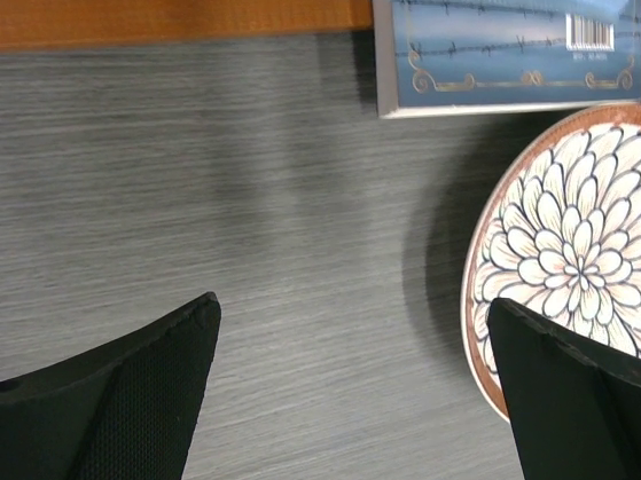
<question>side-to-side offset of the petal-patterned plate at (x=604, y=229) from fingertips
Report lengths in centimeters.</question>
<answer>right by 16.1cm</answer>
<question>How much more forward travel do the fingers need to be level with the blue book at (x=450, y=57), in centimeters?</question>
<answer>approx. 11.5cm</answer>
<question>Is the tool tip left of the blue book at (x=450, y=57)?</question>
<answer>yes</answer>
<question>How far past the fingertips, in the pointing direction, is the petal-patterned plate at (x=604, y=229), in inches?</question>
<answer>approx. 4.6in</answer>
